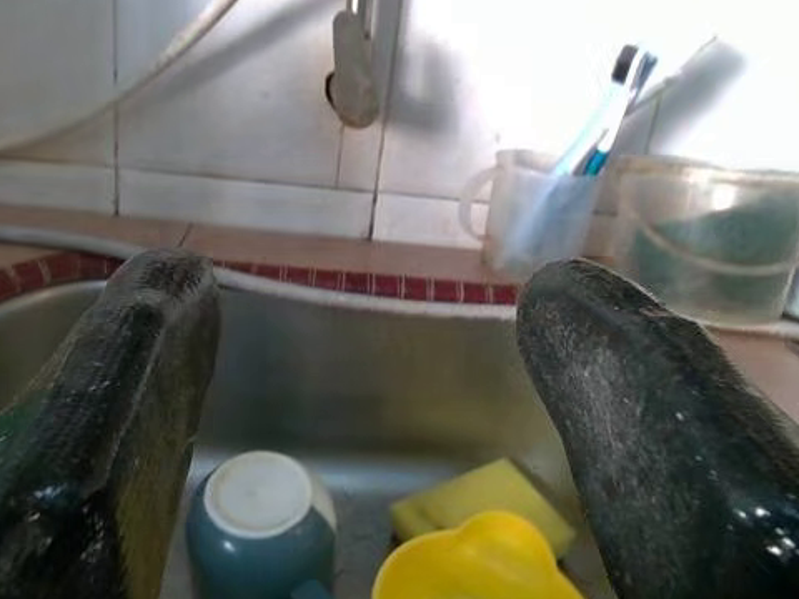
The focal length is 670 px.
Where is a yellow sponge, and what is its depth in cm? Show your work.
Location: (480, 498)
Edge pixels: (407, 496), (555, 508)
Size in pixels = √((555 − 407)² + (508 − 496)²) = 148 px
Actual size ≈ 9.5 cm
Distance = focal length × actual size ÷ size in pixels = 670 × 9.5 ÷ 148 = 43.0 cm
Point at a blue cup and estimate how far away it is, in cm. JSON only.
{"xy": [258, 521], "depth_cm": 32.5}
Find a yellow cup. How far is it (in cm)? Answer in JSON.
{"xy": [486, 589], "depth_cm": 35.5}
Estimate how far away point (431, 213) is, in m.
0.50
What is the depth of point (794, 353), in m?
0.40
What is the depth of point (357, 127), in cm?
41.3
